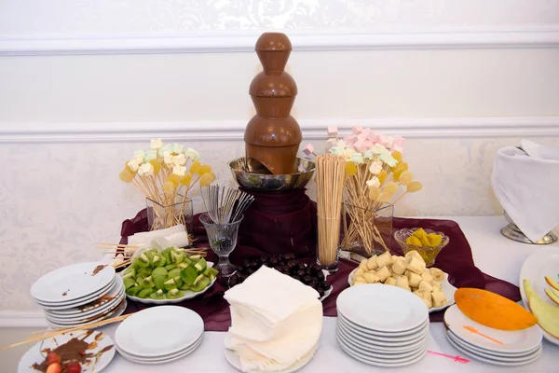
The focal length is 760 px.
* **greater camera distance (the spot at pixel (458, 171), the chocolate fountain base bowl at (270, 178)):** The spot at pixel (458, 171)
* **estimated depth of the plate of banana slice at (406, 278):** 158 cm
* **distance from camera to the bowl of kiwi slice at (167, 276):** 160 cm
